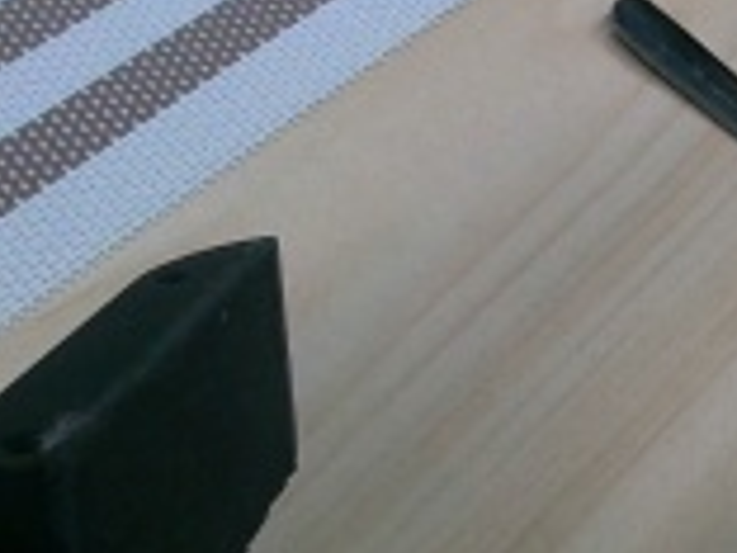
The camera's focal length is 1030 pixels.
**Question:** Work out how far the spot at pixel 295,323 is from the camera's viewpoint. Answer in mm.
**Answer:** 154 millimeters

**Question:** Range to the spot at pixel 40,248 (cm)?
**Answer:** 16.2 centimeters

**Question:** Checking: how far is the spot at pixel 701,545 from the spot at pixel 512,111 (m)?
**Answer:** 0.075 meters

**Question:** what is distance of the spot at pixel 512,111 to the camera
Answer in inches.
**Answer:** 6.6 inches

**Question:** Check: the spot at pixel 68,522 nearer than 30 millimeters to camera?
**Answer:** no

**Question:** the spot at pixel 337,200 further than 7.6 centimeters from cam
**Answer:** yes

